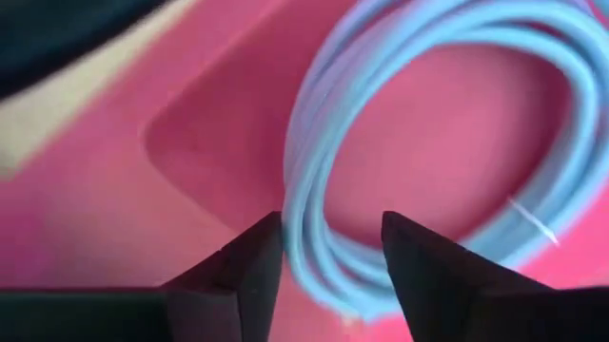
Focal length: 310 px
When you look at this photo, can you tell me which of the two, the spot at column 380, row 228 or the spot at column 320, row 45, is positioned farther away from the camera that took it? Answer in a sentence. That would be the spot at column 380, row 228.
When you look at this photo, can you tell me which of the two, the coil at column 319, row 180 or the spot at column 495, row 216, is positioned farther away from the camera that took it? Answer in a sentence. That would be the spot at column 495, row 216.
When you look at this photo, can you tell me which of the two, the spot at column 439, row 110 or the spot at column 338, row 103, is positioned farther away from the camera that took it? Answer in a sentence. That would be the spot at column 439, row 110.
